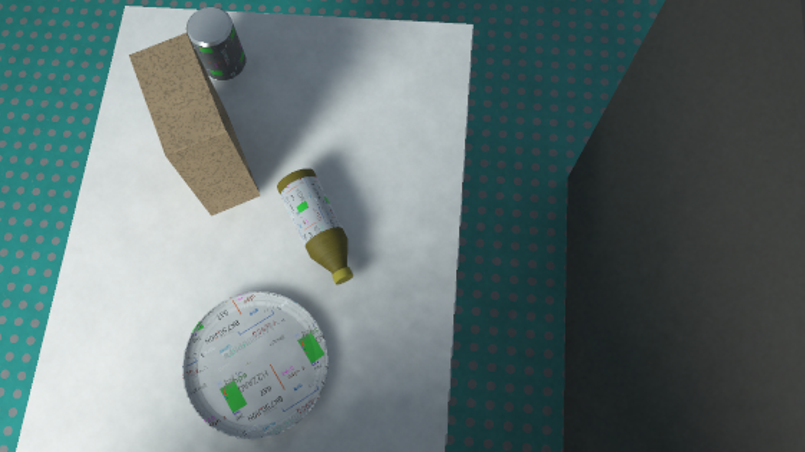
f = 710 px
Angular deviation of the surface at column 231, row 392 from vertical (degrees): 90
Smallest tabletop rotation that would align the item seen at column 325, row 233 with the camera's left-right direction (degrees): 63
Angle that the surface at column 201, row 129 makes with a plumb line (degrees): 90
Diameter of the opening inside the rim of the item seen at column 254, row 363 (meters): 0.21
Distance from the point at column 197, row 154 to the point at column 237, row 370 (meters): 0.33
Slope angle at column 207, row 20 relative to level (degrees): 0
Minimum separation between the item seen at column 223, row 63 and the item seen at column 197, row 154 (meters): 0.06
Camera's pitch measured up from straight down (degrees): 19
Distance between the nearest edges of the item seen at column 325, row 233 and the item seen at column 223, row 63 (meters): 0.23
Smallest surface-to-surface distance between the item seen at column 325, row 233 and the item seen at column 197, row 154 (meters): 0.03
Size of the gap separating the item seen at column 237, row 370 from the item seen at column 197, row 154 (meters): 0.14
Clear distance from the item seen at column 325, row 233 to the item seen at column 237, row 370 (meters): 0.06
